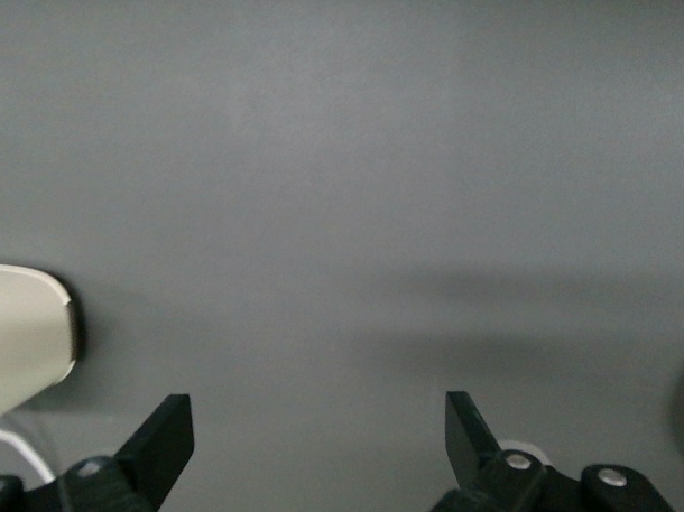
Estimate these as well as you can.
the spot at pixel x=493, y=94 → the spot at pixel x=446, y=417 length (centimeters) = 34.9
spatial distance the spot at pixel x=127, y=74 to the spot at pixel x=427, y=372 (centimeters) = 43.9
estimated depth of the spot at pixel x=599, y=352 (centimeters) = 44.1
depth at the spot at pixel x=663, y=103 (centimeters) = 39.1
